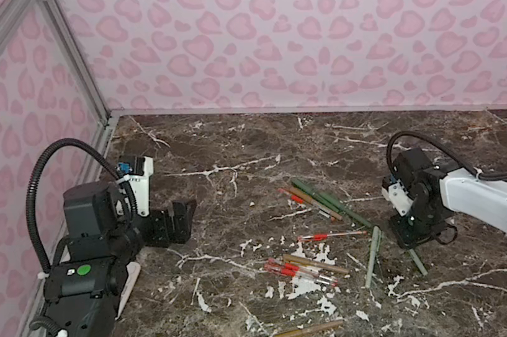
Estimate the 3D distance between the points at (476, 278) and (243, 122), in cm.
66.1
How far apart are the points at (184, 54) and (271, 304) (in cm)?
62.4
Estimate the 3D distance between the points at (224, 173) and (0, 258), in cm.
47.4
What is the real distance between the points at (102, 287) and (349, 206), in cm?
60.9
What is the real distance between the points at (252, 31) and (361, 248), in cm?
55.0
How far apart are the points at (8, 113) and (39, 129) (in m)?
0.102
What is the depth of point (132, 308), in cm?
89.6
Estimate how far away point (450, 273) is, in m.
0.942
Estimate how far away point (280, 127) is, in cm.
120.3
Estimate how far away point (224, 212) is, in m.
1.040
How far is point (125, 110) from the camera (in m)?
1.263
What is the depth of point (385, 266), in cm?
95.3
